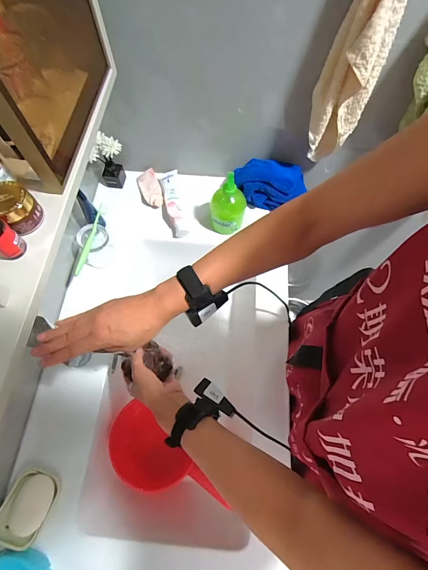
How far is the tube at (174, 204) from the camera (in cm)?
76.6
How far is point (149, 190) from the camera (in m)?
0.785
